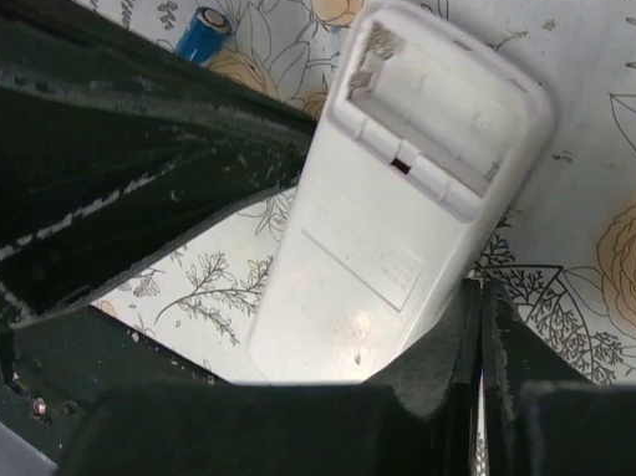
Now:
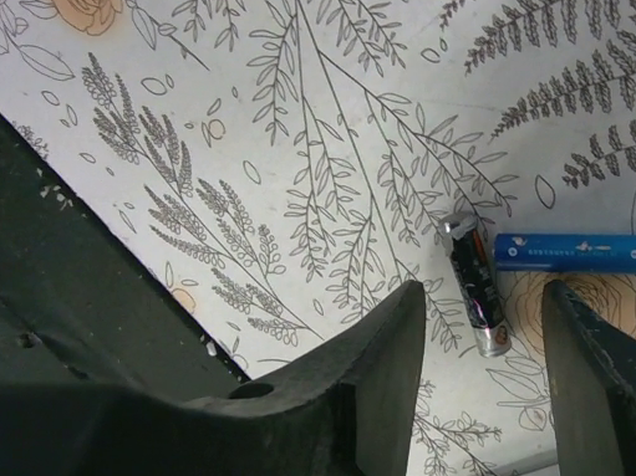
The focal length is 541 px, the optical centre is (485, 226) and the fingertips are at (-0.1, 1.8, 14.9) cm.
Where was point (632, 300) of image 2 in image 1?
[243, 68]
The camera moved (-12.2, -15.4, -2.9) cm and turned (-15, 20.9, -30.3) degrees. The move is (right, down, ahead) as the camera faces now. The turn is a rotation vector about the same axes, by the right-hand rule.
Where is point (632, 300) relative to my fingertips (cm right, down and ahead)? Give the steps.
Match in image 1: (243, 68)
Lens distortion: small
Corrected for the turn = (243, 68) rotated by (15, -20.9, 30.3) degrees = (109, -391)
Parallax in y = -391 - 300 = -691 px
Pixels from centre = -391 - 226 = -617 px
Depth = (focal length × move down - pixels from centre × move ahead) / parallax = (541 × (-15.4) - (-617) × (-2.9)) / (-691) = (-8331.4 - 1789.3) / (-691) = -10120.7 / (-691) = 14.6 cm
Right of the camera = (x - centre x) × depth / focal length = (632 - 485) × 14.6 / 541 = 4.0 cm
Down from the camera = (y - centre y) × depth / focal length = (300 - 226) × 14.6 / 541 = 2.0 cm
Offset = (right, down, depth) - fingertips = (4.0, 2.0, 14.6) - (-0.1, 1.8, 14.9) = (4.1, 0.2, -0.3) cm
Would closing now pinch that exact spot? maybe
